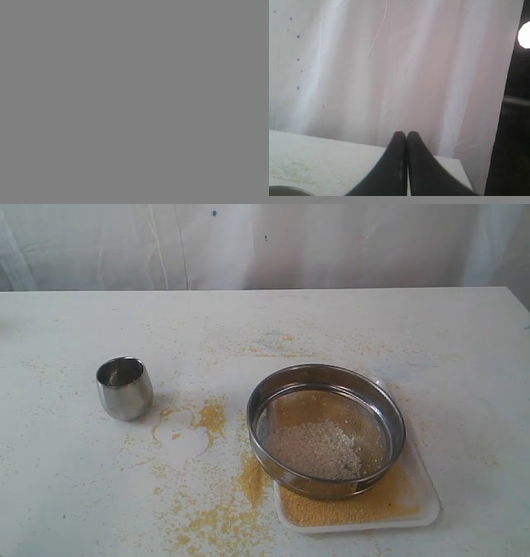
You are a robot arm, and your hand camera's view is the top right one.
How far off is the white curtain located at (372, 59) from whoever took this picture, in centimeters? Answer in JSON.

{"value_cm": 78.1}

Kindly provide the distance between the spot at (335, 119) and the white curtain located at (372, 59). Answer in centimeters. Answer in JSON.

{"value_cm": 26.4}

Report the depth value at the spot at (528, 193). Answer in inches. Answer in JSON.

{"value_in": 69.2}

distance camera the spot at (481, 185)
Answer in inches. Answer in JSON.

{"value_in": 34.6}

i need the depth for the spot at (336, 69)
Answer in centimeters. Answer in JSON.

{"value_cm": 79.3}

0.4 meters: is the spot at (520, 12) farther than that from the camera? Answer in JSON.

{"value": true}

